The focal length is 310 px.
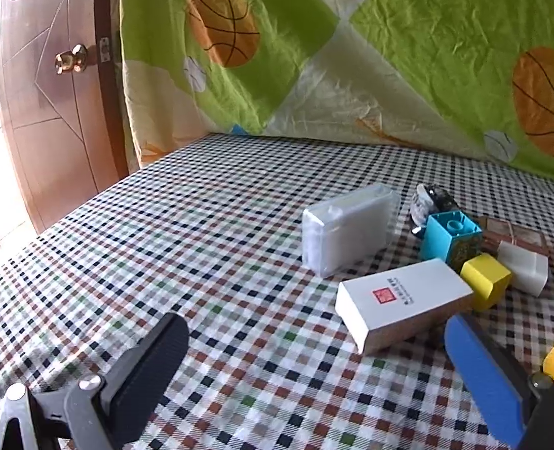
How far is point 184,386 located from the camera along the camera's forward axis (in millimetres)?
153

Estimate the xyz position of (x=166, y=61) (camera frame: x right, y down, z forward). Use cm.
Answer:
(-21.9, -30.7, 50.6)

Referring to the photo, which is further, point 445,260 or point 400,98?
point 400,98

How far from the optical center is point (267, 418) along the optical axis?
0.443 feet

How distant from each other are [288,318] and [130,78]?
0.54 meters

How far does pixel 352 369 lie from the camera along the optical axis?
15.6cm

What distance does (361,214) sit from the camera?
0.21 meters

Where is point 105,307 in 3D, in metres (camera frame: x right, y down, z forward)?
(-0.133, 0.062, 0.206)

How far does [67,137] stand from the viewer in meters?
0.65

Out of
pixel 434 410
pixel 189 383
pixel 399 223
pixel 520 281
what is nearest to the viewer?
pixel 434 410

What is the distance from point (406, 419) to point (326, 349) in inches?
2.50

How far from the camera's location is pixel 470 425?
0.11m

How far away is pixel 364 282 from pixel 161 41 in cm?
55.6

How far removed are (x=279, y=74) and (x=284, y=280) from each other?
347 millimetres

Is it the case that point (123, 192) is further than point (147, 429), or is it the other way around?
point (123, 192)

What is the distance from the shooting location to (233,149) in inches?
19.08

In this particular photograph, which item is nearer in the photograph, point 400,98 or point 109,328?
point 109,328

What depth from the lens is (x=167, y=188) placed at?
1.241ft

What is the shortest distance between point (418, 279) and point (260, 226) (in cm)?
15.6

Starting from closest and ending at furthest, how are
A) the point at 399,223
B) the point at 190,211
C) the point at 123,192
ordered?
the point at 399,223, the point at 190,211, the point at 123,192

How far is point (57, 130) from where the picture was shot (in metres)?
0.65

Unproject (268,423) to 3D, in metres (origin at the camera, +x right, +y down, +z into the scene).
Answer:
(-0.007, 0.099, 0.132)

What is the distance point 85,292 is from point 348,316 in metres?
0.21
